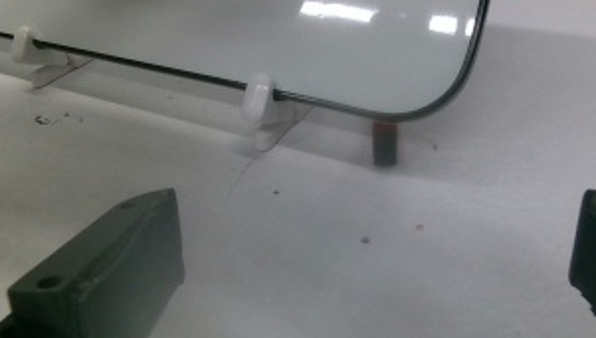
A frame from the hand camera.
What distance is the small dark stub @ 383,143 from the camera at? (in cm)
19.3

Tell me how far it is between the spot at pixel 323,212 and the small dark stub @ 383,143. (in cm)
4.2

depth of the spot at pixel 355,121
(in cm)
22.4

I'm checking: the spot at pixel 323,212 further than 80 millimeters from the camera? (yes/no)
yes

